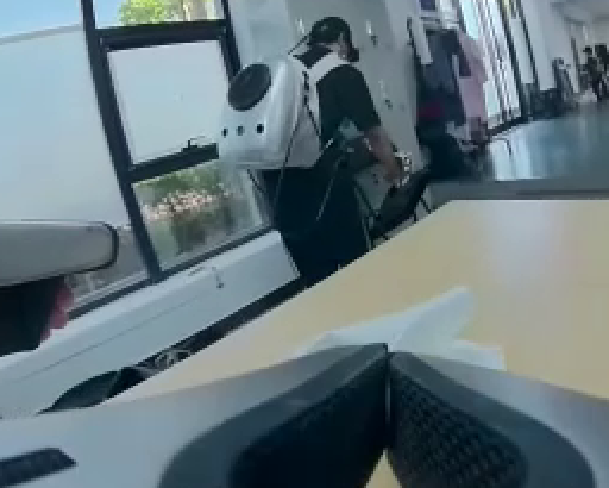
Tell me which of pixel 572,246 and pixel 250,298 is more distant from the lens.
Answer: Pixel 250,298 is the farther one.
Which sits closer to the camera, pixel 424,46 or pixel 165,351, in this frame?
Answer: Pixel 165,351 is closer.
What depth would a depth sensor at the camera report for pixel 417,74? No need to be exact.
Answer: Around 2.7 meters.
